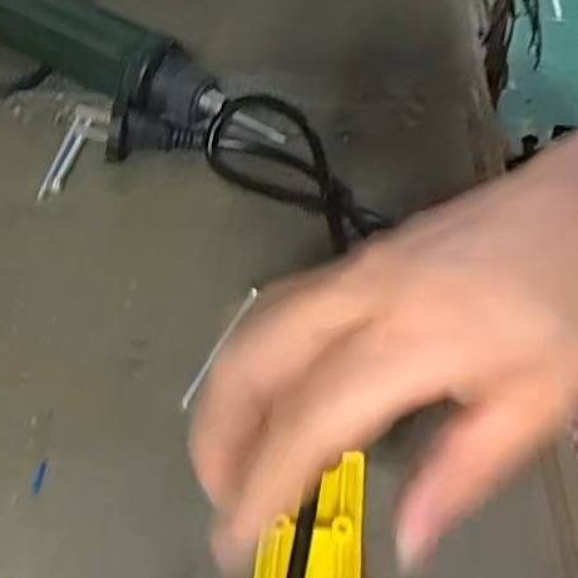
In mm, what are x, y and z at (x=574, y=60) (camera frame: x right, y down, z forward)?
(666, -533, 1587)

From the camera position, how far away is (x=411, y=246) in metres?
0.19

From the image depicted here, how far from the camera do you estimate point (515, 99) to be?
1.50 metres

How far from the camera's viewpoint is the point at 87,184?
330mm

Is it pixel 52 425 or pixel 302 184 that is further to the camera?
pixel 302 184

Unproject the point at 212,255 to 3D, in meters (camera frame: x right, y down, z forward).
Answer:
(-0.035, -0.016, 0.316)

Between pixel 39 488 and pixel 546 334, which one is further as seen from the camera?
pixel 39 488

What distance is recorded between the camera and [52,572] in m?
0.25

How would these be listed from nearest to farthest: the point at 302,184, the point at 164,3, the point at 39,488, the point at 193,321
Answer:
the point at 39,488 → the point at 193,321 → the point at 302,184 → the point at 164,3

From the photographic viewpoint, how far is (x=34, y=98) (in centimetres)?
36.3

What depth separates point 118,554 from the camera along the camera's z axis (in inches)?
9.93

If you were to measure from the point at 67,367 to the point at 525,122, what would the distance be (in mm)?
1424

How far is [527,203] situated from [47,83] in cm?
27.4

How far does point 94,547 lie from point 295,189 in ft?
0.58

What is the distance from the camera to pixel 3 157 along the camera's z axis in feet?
1.12

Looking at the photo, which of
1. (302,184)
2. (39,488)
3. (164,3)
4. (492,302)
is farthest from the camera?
(164,3)

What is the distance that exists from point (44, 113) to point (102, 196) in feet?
0.23

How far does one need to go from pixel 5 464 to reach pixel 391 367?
16.7 cm

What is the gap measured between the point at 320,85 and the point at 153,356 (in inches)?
7.17

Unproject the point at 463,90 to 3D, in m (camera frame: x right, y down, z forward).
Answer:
(0.099, -0.113, 0.389)

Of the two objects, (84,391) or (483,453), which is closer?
(483,453)

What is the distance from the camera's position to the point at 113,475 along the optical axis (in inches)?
10.43

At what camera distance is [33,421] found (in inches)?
10.73
